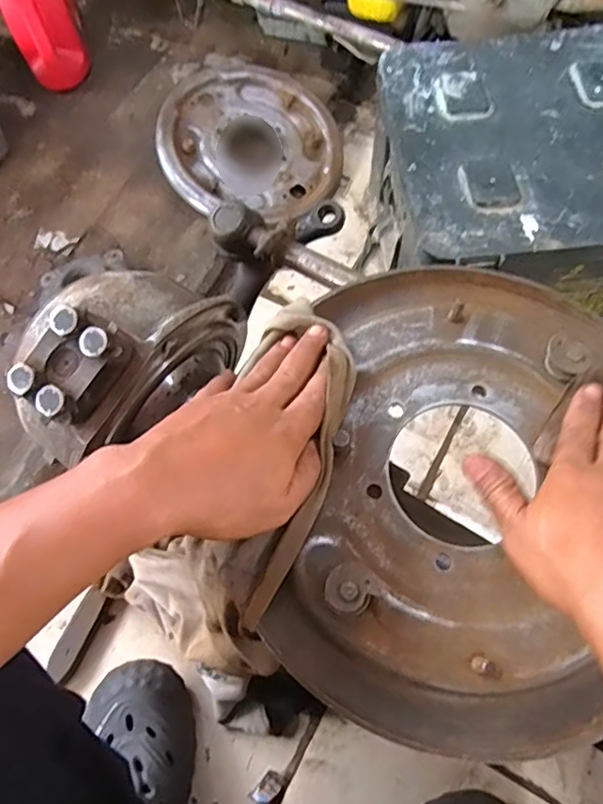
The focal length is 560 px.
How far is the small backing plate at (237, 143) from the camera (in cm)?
95.4
